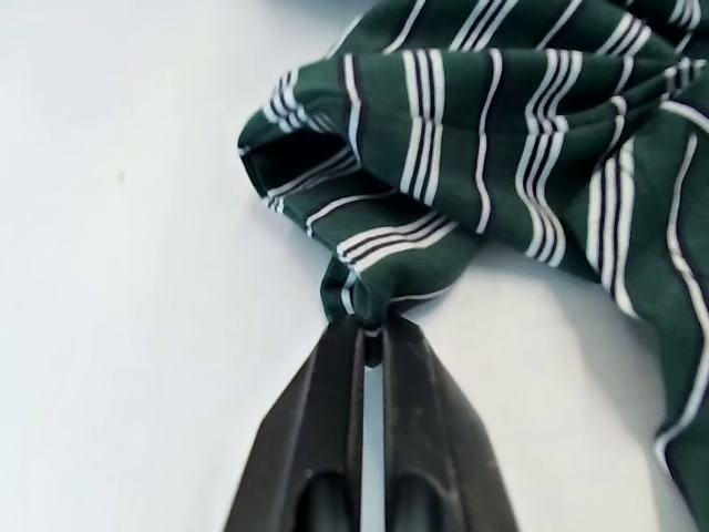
Q1. Tell me the distance from the viewpoint to the T-shirt seen at (499, 122). Use centimetres.
A1. 10.3

Q2. How far does the surface at (189, 371) lie from the point of view of this shot? Use centimetres.
A2. 10.5

Q3. Checking: how far is the surface at (312, 264) from my camera right now? Use centimetres.
A3. 11.9

Q4. Looking at this photo, what's the depth of the surface at (343, 96)? Use centimetres.
A4. 9.1

Q5. The surface at (343, 96) from the T-shirt seen at (499, 122), distance? Use centimetres.
A5. 4.9

Q6. what is distance between the surface at (628, 105) and the surface at (550, 68)
Use centimetres.
A6. 2.9

